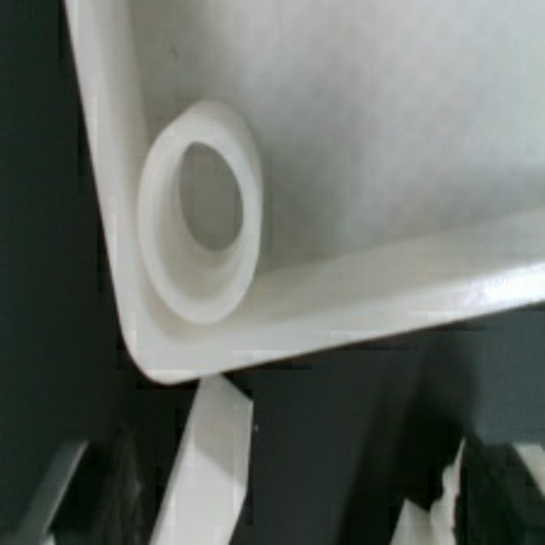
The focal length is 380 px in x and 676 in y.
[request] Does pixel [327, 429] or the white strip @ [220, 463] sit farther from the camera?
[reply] The more distant is pixel [327, 429].
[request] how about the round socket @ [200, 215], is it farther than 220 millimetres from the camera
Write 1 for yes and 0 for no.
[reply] 0
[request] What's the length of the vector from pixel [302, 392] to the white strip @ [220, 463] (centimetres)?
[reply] Just about 3.8 centimetres.
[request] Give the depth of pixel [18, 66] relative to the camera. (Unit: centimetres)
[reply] It's 12.6 centimetres away.
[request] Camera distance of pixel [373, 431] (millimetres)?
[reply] Close to 150 millimetres.
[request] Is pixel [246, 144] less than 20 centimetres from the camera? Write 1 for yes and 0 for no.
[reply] 1
